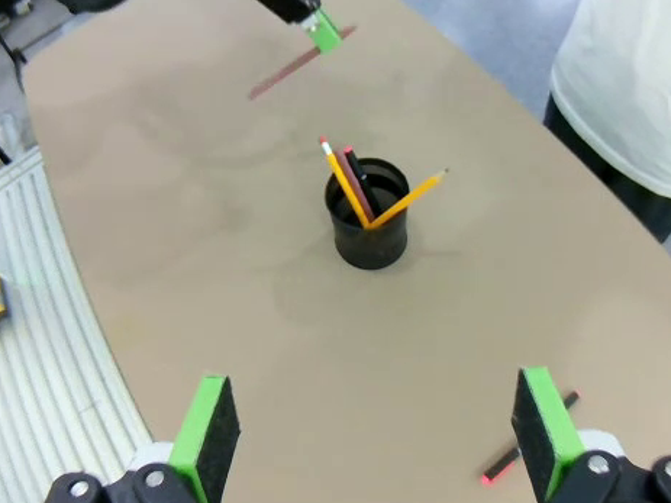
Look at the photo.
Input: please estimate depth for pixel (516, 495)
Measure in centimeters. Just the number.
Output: 46.2
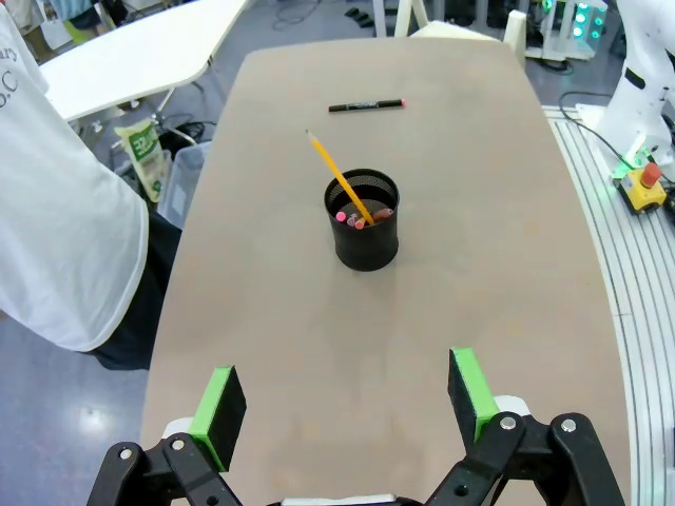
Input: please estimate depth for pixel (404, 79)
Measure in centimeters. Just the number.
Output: 66.5
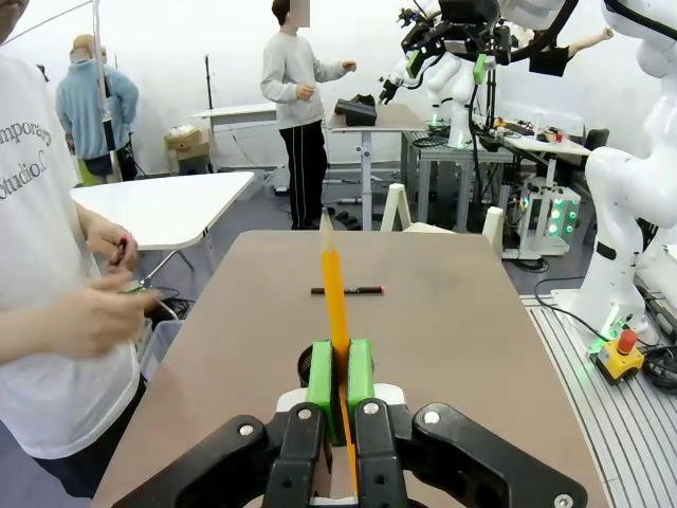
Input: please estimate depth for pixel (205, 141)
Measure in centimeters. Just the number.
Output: 397.0
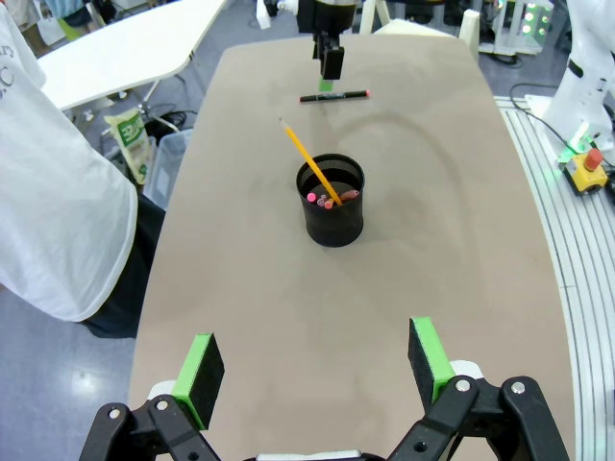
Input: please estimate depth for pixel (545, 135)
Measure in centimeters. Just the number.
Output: 70.0
